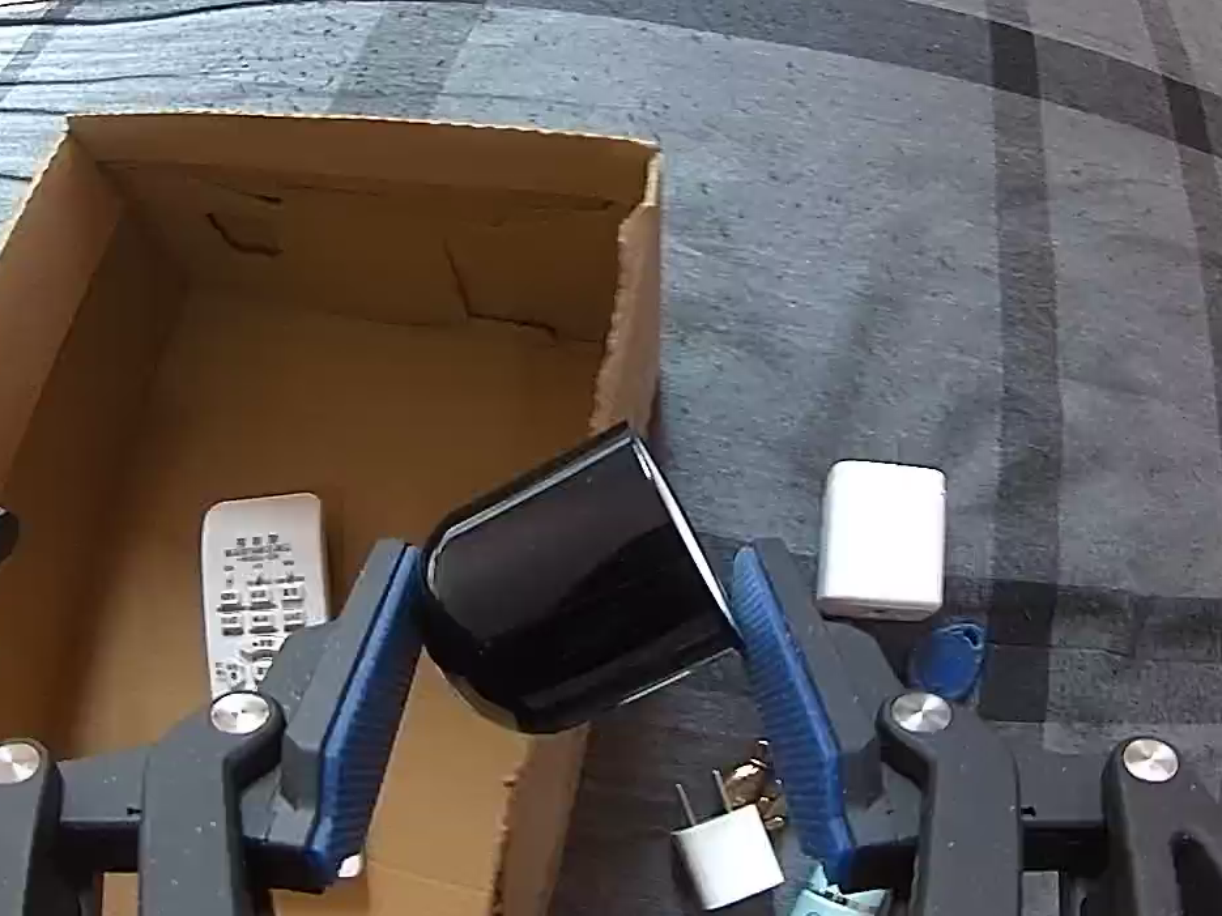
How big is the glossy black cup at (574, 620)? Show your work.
Real size: about 3.4 cm
Endpoints: (505, 488), (618, 703)
Size in pixels = sqrt((618 - 505)^2 + (703 - 488)^2) = 243 px
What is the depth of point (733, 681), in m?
0.25
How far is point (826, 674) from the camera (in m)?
0.08
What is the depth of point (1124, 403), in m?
0.28
